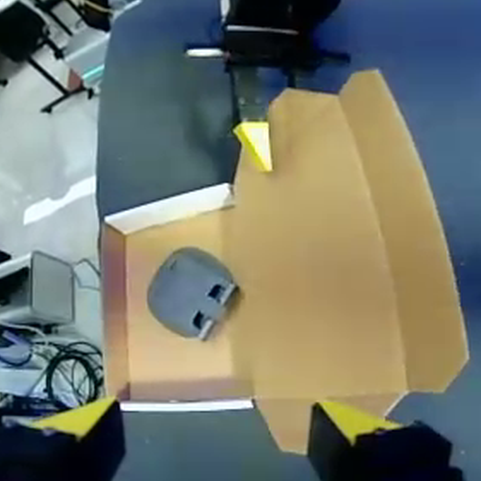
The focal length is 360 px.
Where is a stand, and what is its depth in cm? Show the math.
Location: (194, 293)
Endpoints: (167, 328), (215, 257)
Span in pixels = √((215 - 167)² + (328 - 257)²) = 86 px
True span ≈ 8.3 cm
Depth = focal length · true span / span in pixels = 360 · 8.3 / 86 = 34.7 cm
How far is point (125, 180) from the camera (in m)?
0.43
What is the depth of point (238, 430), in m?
0.31
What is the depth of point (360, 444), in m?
0.07
